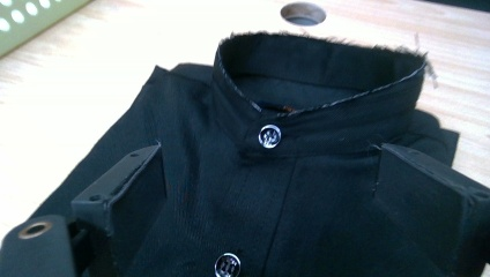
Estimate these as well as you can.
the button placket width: 1.1 cm.
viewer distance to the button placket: 12.4 cm.
